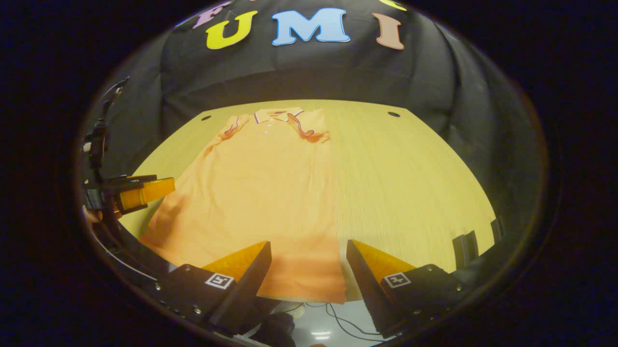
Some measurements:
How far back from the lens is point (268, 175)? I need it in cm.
27.4 centimetres
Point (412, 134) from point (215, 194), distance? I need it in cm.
55.0 centimetres
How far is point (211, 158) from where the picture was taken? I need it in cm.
30.8 centimetres
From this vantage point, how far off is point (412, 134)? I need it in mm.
391 millimetres
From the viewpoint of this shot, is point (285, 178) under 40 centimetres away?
yes
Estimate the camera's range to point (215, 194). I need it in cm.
23.9 centimetres
